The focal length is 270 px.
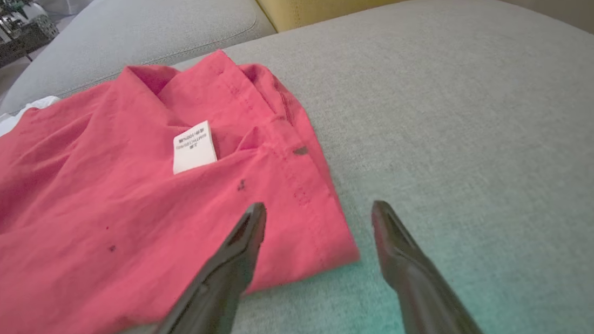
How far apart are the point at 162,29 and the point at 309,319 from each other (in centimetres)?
58.9

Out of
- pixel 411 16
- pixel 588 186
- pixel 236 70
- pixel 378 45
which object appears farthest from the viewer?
pixel 411 16

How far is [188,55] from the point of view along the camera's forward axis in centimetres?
50.0

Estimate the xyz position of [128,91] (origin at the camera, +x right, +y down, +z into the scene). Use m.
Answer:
(-0.127, -0.057, 0.213)

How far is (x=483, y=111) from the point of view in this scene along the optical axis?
0.567 feet

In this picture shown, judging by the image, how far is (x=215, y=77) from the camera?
0.230 meters

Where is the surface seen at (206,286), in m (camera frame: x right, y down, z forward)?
(-0.024, 0.031, 0.069)

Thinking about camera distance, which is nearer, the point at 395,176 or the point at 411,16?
the point at 395,176

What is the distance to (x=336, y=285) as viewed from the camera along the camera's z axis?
12.0 centimetres

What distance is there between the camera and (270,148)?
15.0cm

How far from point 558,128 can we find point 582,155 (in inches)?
0.89

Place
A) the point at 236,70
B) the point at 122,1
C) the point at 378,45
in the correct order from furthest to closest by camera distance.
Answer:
the point at 122,1
the point at 378,45
the point at 236,70

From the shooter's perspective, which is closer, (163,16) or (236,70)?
(236,70)

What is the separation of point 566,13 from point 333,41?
38.8cm

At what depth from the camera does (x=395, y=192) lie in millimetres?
144

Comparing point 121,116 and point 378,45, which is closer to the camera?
point 121,116

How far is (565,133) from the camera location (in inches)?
5.91

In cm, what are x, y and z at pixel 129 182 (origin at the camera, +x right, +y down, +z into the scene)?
(-10.5, 1.0, 17.3)

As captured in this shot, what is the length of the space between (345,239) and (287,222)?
0.095 feet

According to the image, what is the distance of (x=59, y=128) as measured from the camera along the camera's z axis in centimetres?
23.7

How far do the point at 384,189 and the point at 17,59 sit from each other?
2.972 m

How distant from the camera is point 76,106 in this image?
0.251 meters

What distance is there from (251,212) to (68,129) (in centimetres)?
20.9
